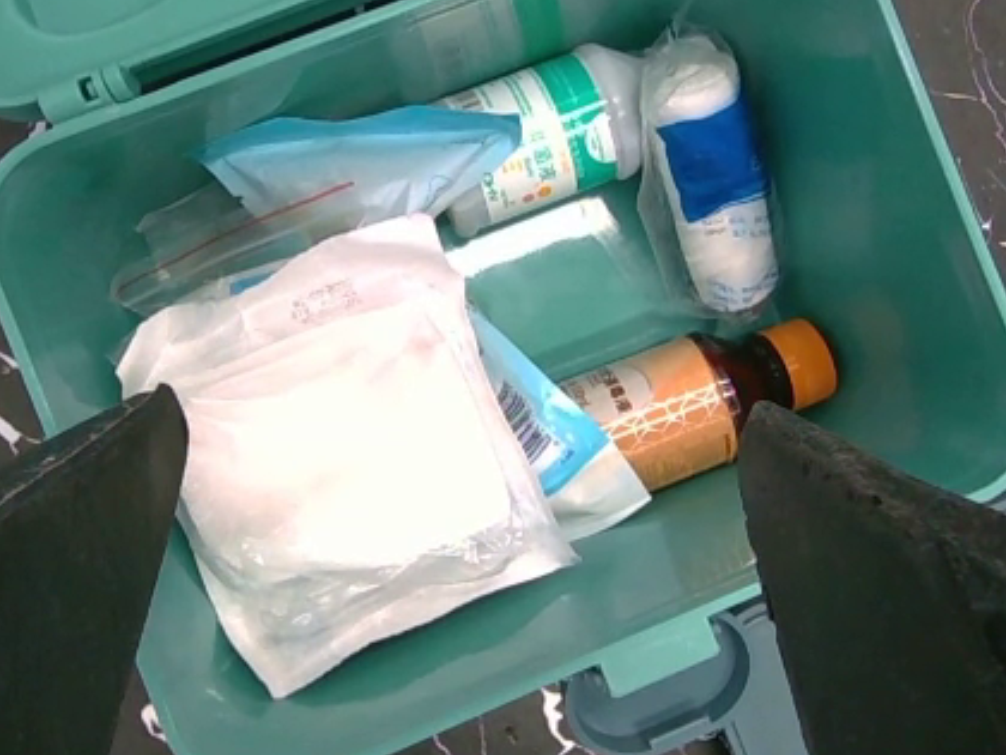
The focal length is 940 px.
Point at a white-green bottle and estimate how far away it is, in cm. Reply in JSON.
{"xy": [576, 101], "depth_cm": 29.2}
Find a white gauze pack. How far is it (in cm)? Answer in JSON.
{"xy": [358, 492], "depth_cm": 23.6}
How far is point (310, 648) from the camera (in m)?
0.250
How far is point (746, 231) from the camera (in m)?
0.297
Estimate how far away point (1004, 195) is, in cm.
34.8
